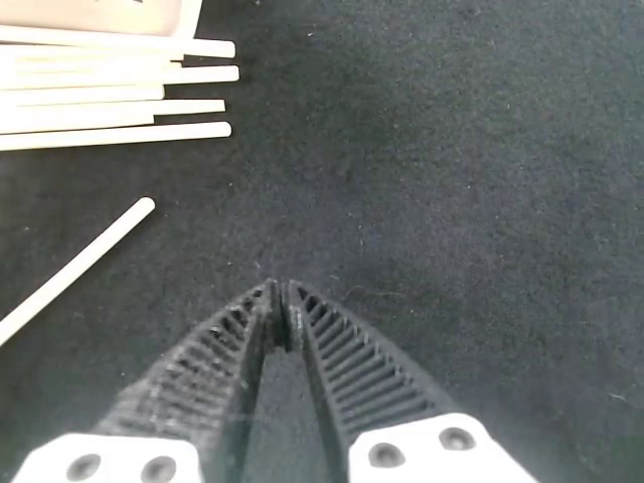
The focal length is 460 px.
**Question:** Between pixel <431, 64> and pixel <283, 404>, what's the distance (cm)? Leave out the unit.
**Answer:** 15

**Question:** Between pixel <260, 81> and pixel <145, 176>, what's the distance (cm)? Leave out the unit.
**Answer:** 6

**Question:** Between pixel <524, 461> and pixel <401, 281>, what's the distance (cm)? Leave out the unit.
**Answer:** 7

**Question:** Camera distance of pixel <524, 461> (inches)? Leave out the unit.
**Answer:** 6

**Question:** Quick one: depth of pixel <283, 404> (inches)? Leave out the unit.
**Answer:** 6

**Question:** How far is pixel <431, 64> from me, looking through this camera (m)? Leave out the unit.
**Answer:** 0.20

